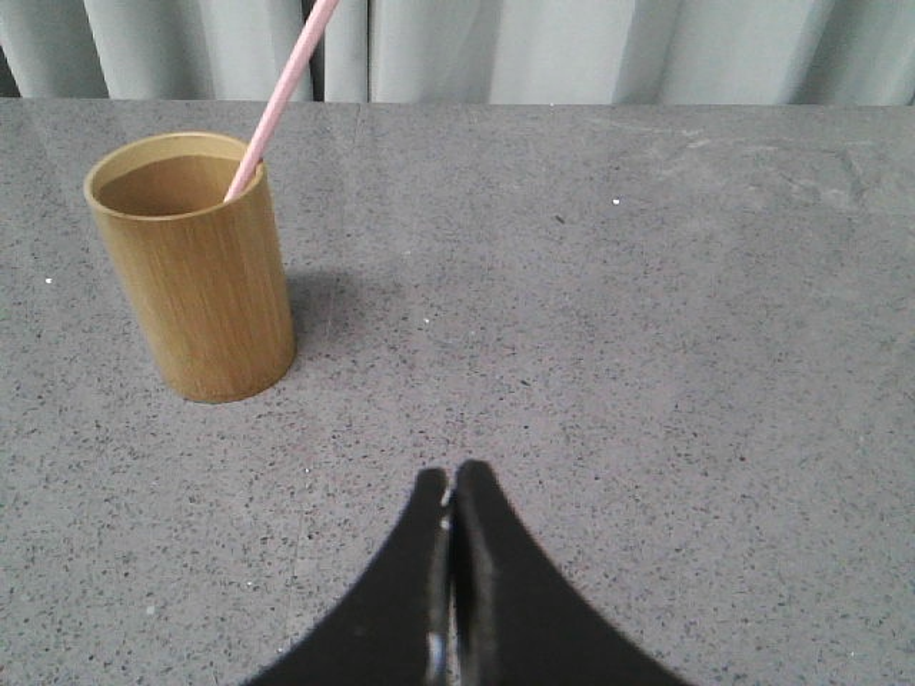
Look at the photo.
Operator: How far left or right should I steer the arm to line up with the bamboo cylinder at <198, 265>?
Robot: Left: 12.4 centimeters
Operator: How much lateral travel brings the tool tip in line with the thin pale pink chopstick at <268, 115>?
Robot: Left: 9.2 centimeters
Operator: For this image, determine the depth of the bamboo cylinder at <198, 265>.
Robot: 33.1 centimeters
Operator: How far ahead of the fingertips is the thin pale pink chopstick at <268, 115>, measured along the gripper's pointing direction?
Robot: 24.9 centimeters
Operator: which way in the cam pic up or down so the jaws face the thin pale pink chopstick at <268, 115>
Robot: Up
